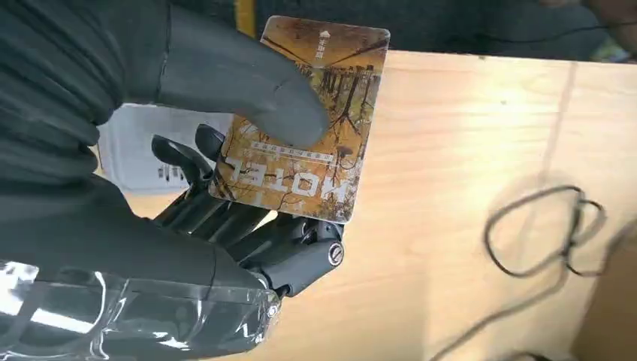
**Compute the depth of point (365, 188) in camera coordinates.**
Roughly 12 in.

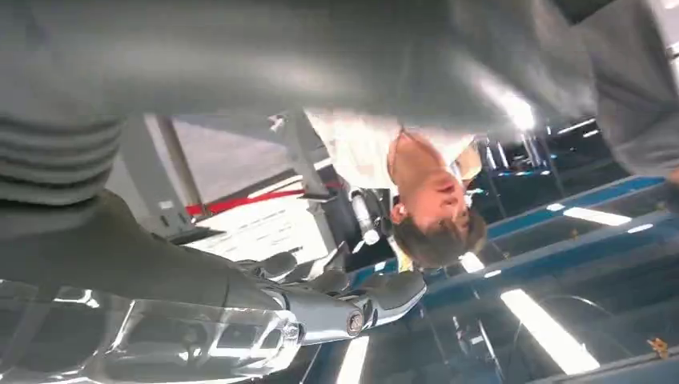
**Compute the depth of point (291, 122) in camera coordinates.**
Roughly 142 in.

